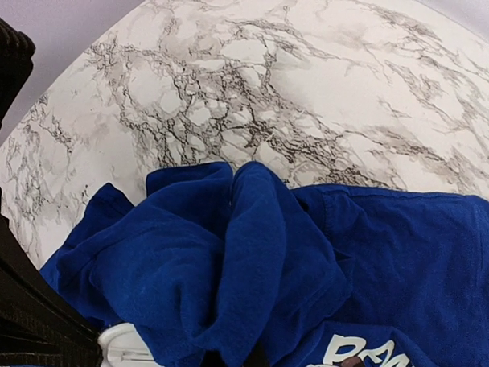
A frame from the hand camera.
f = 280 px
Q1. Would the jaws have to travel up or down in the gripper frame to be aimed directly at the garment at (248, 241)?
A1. Up.

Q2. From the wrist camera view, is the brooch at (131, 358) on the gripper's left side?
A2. Yes.

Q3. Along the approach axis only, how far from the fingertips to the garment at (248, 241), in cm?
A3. Roughly 2.8 cm.

